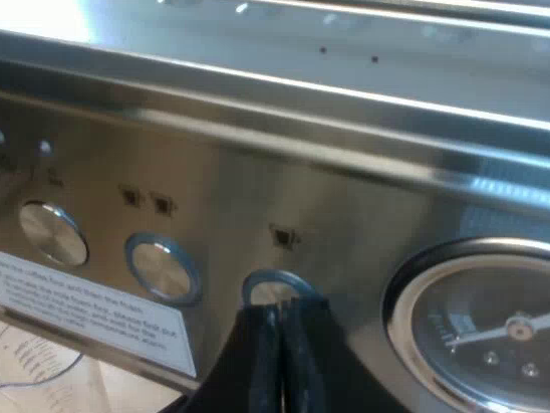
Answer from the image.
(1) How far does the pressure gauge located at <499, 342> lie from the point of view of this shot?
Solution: 110 mm
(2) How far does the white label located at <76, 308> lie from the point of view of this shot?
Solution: 162 mm
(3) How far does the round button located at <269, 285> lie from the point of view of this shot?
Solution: 123 mm
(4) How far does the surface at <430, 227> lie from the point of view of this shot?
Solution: 98 mm
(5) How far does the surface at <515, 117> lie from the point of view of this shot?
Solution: 85 mm
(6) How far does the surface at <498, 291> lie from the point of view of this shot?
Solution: 102 mm
